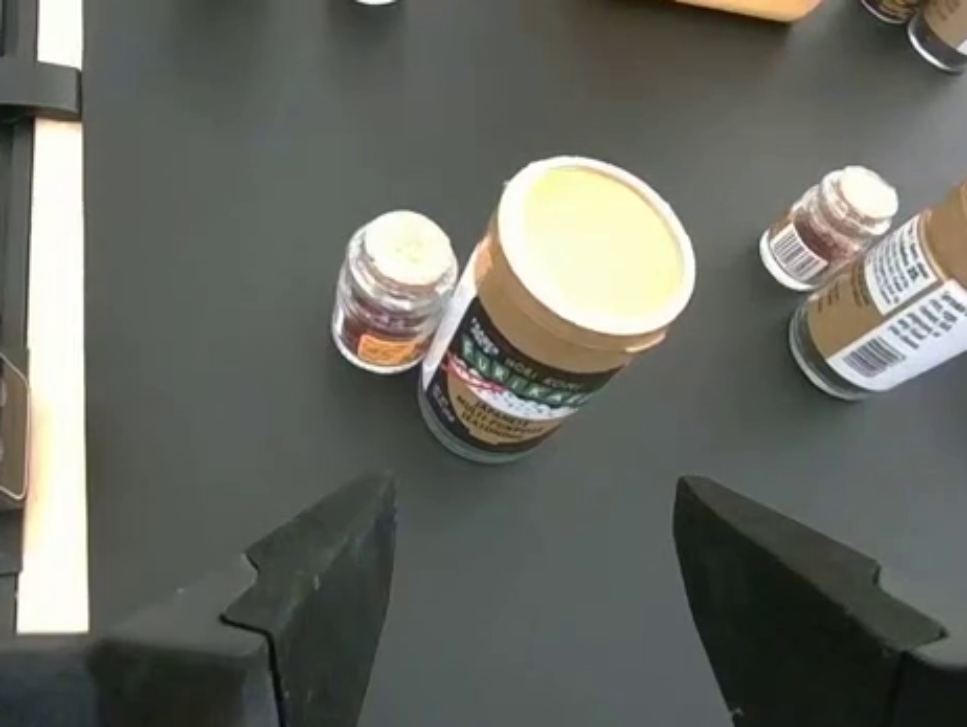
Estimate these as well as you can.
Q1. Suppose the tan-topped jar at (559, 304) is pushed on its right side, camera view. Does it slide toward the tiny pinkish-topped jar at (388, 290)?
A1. Yes.

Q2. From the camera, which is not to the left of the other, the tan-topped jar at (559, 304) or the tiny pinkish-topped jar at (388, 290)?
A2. The tan-topped jar.

